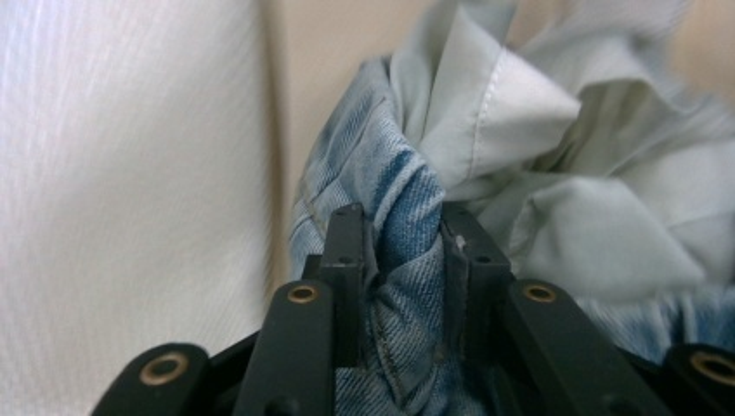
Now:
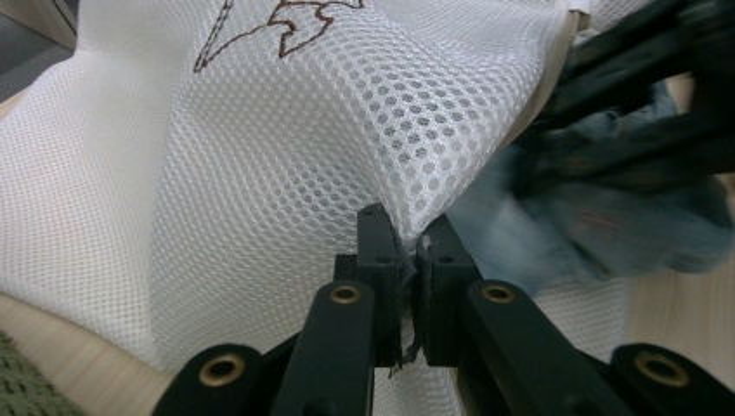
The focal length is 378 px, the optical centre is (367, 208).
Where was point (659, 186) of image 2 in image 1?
moved
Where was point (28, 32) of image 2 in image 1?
out of view
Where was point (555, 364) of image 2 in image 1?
on the gripper
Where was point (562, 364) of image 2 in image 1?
on the gripper
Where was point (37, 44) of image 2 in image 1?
out of view
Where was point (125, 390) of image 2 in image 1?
out of view
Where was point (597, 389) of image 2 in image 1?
on the gripper
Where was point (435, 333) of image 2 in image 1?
on the gripper
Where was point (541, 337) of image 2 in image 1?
on the gripper
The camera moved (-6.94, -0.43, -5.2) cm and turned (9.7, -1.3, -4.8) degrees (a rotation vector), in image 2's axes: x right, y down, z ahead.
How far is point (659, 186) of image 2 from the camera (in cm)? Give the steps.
In image 1: it moved, so can't triangulate
Depth ≈ 14.5 cm
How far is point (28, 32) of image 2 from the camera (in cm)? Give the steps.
In image 1: out of view, so can't triangulate
Depth ≈ 154.5 cm
